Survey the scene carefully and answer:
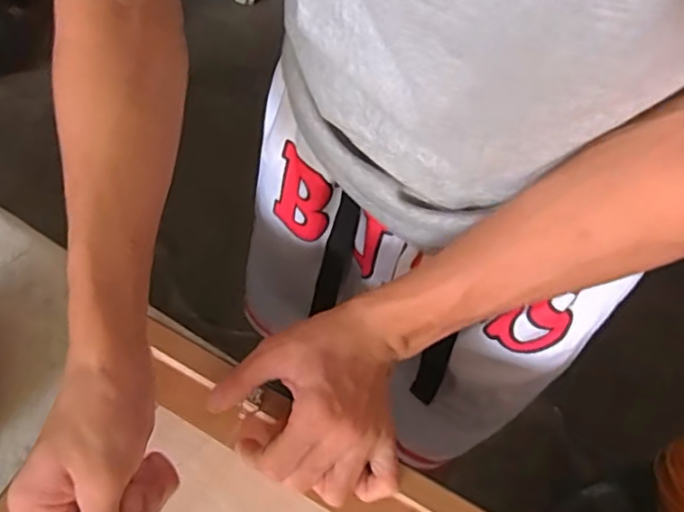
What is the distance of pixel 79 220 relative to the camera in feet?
1.067

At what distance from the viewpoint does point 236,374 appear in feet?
1.272

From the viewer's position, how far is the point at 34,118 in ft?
4.777

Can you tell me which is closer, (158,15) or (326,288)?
(158,15)

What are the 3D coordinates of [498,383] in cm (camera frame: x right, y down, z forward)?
(12.8, 10.6, 54.0)

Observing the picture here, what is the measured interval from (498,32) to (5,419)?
1.261 feet

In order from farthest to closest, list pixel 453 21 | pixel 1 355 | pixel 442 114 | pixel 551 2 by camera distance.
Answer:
pixel 1 355 > pixel 442 114 > pixel 453 21 > pixel 551 2

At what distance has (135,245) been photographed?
33.5 cm

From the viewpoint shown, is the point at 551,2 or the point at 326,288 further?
the point at 326,288

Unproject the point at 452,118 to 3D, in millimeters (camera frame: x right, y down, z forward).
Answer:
(51, -66, 306)

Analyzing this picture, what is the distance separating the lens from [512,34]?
24.4 cm

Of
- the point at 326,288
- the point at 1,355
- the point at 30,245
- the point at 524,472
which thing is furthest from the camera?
the point at 524,472

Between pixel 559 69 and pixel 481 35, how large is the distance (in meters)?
0.038

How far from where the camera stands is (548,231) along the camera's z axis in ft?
1.132

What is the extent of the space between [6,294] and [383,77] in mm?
327

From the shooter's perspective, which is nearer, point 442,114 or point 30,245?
point 442,114

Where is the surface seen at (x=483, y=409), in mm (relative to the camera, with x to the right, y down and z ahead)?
(121, 135, 567)

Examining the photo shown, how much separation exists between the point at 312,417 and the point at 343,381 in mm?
29

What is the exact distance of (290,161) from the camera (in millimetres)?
510

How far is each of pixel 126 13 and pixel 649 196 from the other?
287 mm

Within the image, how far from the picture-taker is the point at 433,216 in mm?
406

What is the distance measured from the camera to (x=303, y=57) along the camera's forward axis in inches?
16.93

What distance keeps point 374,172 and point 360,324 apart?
0.102m
